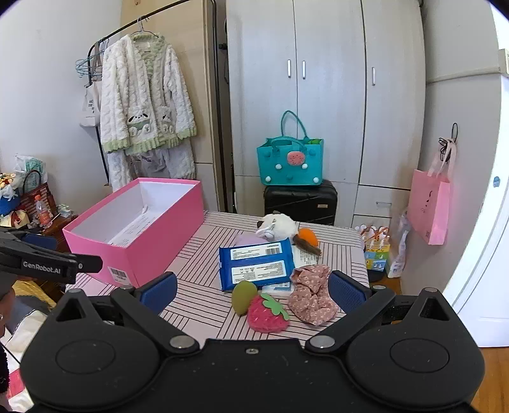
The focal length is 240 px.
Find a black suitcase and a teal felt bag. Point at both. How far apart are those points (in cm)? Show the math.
Black suitcase: pixel (306, 204), depth ~ 109.7 cm
Teal felt bag: pixel (287, 159), depth ~ 106.1 cm
Gap in the image plane ~ 22.4 cm
Depth gap = 109.7 - 106.1 = 3.6 cm
Straight-line distance = sqrt(gap in the image plane**2 + depth gap**2) = sqrt(22.4**2 + 3.6**2) = 22.7 cm
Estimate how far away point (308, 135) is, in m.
1.151
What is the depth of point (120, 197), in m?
0.549
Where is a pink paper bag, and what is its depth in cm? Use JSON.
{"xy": [430, 194], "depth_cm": 80.4}
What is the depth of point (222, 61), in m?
1.274
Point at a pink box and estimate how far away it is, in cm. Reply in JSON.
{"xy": [138, 211], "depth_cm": 63.2}
